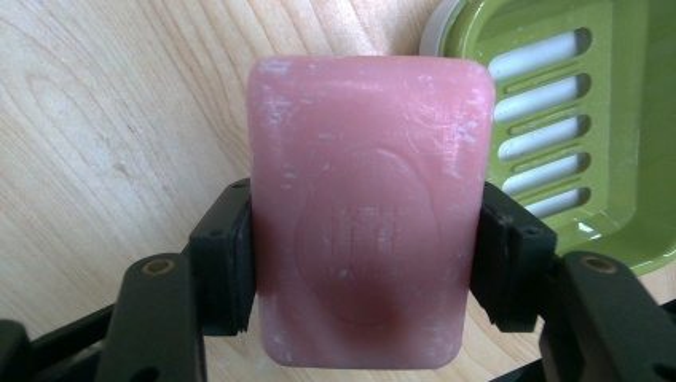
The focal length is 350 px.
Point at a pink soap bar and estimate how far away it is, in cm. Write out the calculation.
Pixel: (367, 207)
Edges: (252, 211), (478, 214)
Apparent size = √((478 - 252)² + (214 - 211)²) = 226 px
Actual size ≈ 5.0 cm
Distance from the camera = focal length · actual size / apparent size = 350 · 5.0 / 226 = 7.7 cm
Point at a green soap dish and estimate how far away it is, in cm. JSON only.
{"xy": [574, 120], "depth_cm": 14.8}
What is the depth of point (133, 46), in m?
0.124
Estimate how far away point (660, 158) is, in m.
0.142
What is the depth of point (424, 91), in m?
0.066
